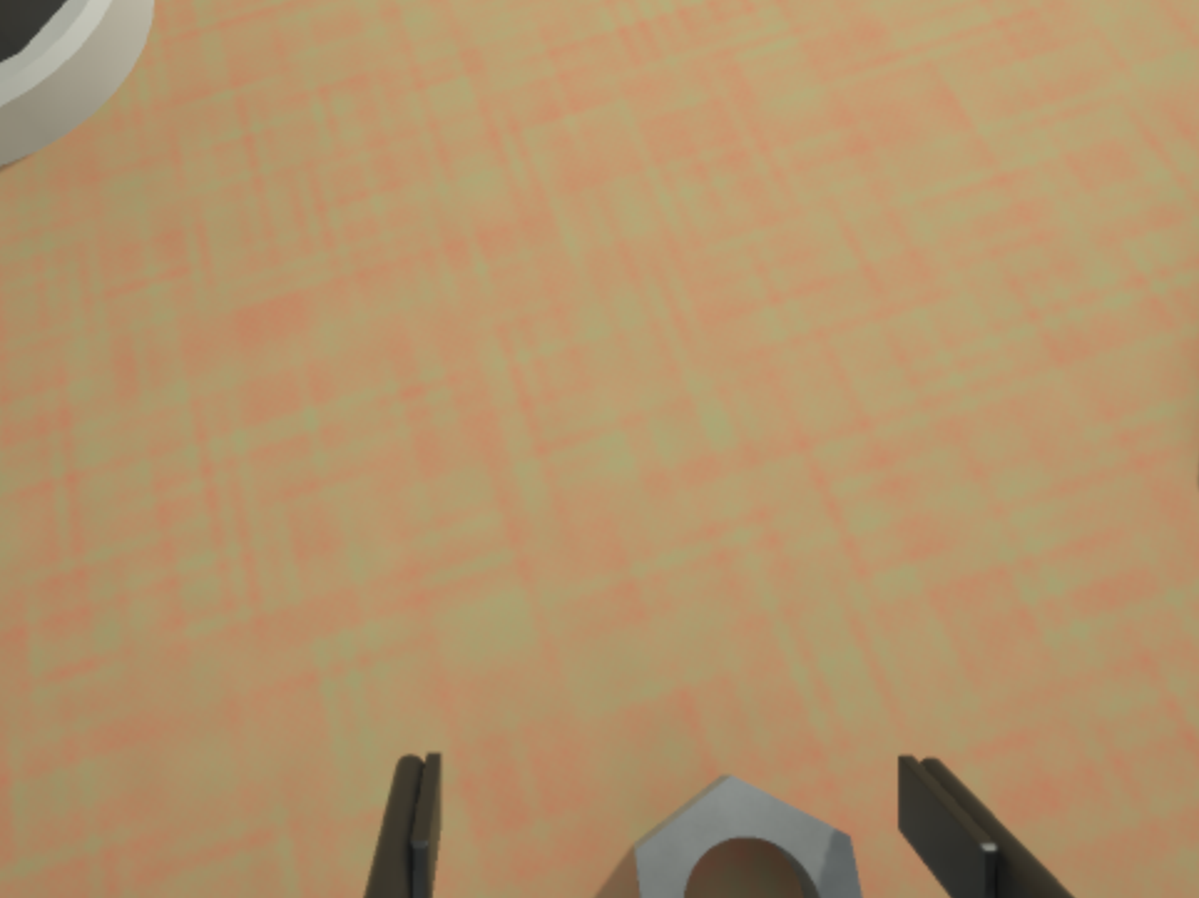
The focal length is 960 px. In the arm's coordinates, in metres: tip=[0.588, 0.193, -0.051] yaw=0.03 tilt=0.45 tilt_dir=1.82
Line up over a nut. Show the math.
Nut: at (747, 817)
Spot straight below the gripper: (661, 787)
Gap right in the picture ≈ 0.012 m
Gap up in the picture ≈ -0.003 m
Picture right, in the arm's axes = (cos(yaw), sin(yaw)) = (cos(0.03), sin(0.03)) = (1.000, 0.030)
Picture up, in the arm's axes = (-sin(yaw), cos(yaw)) = (-0.030, 1.000)
Move = gap right × picture right + gap up × picture up = 0.012 × (1.000, 0.030) + (-0.003) × (-0.030, 1.000) = (0.012, -0.003) m
Target = tip + move = (0.588, 0.193) + (0.012, -0.003) = (0.600, 0.190) m
Length of the move = √(0.012² + (-0.003)²) = 0.012 m
Lined up to begin with (within 0.02 m)? 0.012 < 0.02, so yes
